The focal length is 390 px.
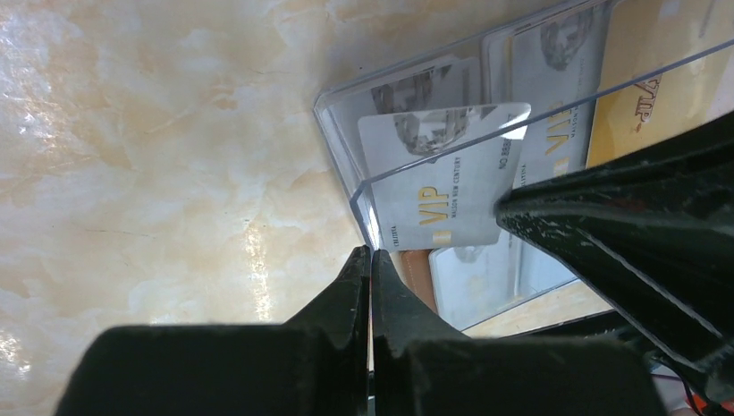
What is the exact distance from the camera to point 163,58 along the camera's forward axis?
0.12m

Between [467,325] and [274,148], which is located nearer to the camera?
[274,148]

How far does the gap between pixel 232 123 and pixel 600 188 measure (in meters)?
0.13

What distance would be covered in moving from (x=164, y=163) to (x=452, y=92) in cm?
11.5

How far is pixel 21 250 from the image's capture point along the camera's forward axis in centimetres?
14.9

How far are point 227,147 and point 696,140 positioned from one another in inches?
5.90

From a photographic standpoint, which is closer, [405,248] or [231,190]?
[231,190]

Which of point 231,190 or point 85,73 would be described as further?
point 231,190

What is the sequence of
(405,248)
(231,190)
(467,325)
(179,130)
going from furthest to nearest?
(467,325) → (405,248) → (231,190) → (179,130)

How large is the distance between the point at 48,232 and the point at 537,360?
18.0 centimetres

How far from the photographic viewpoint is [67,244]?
15.3 centimetres

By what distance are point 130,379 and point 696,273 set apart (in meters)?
0.14

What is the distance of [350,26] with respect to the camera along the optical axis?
13.5 cm

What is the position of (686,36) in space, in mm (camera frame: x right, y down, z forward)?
(136, -73, 162)

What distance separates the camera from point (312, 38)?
13.3cm

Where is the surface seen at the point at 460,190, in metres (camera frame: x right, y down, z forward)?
(0.041, -0.008, 0.169)

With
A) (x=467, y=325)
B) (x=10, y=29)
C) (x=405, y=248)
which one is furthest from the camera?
(x=467, y=325)

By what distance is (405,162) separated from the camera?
155 millimetres

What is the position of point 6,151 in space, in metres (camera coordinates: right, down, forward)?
(-0.118, -0.018, 0.126)

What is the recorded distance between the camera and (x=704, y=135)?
0.10m

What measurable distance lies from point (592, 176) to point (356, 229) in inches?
4.27

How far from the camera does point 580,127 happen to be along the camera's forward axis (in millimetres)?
183

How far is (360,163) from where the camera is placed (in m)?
0.16
